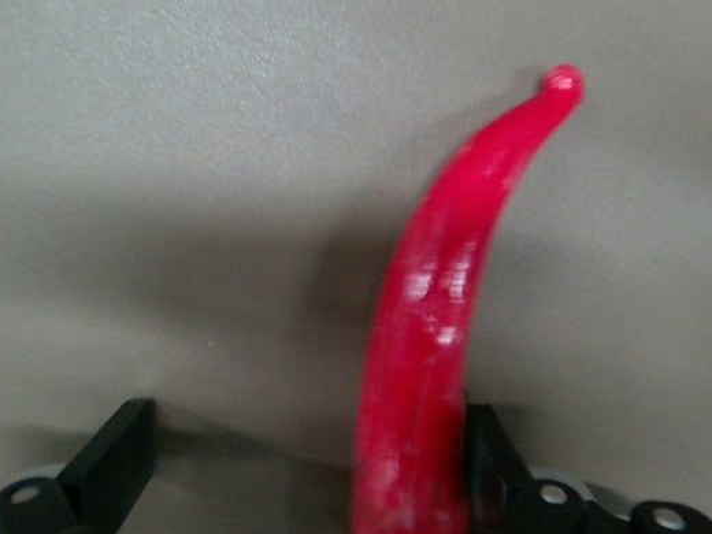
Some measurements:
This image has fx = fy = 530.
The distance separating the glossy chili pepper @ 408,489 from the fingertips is 4.5 centimetres.
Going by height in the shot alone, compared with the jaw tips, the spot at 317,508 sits lower.
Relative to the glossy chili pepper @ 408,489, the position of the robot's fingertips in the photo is higher.
